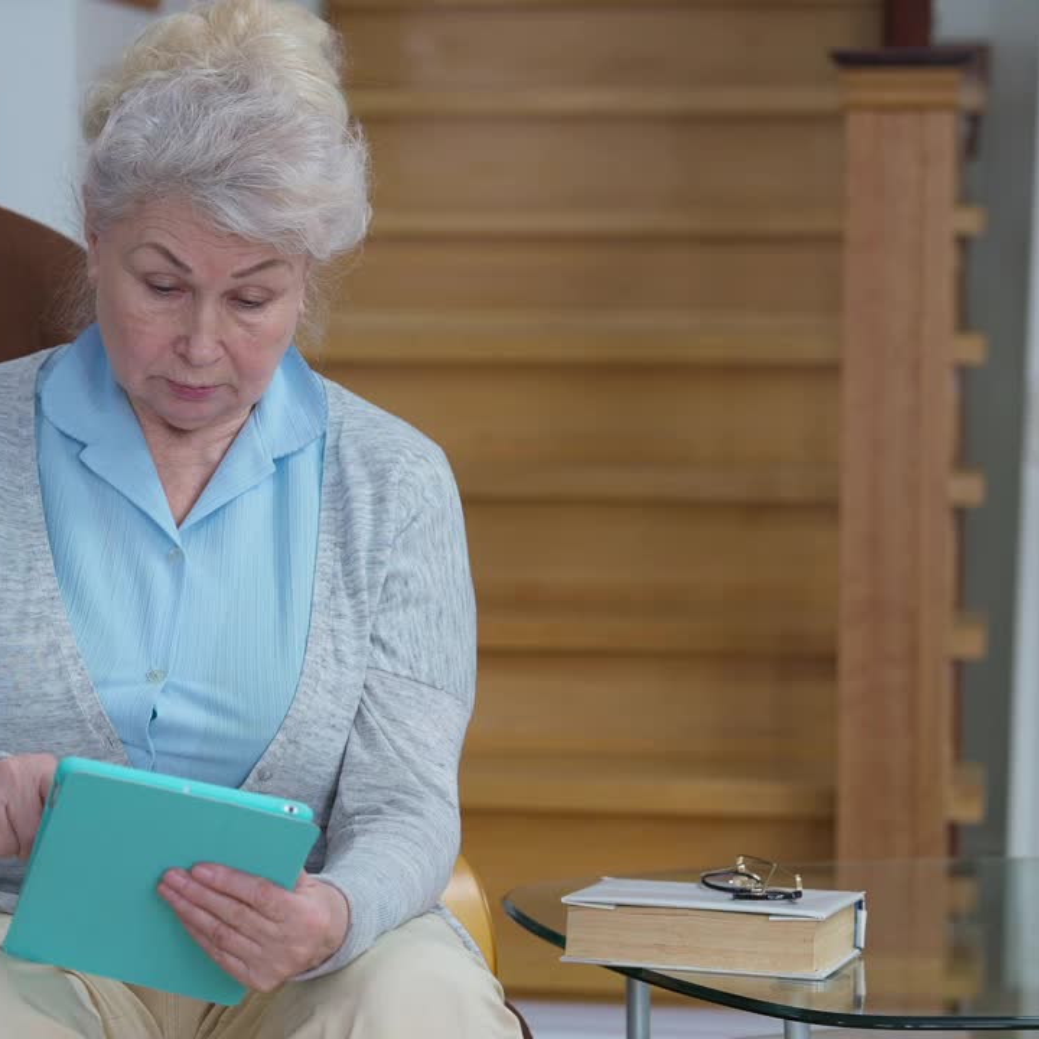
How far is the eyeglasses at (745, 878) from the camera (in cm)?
455.2
